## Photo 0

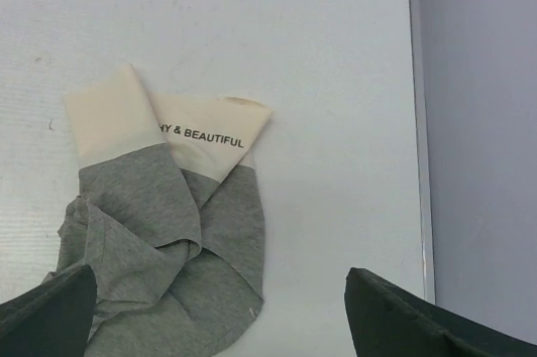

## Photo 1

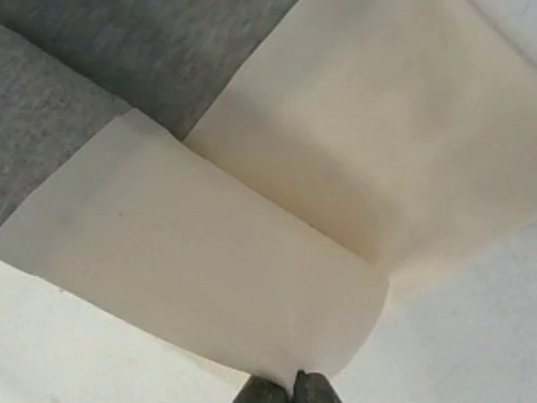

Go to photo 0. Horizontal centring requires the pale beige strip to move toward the right.
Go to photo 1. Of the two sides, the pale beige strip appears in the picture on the right.
